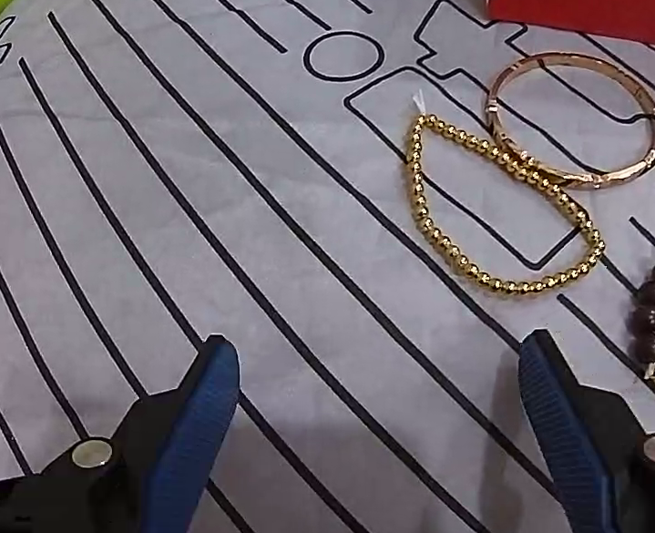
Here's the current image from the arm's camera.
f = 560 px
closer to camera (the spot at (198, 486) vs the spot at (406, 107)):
The spot at (198, 486).
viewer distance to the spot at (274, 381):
12.8 centimetres.
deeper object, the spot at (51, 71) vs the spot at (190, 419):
The spot at (51, 71).
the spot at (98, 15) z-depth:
18.8 centimetres.
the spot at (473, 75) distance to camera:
16.8 centimetres.
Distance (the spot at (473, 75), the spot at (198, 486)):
14.4 centimetres.
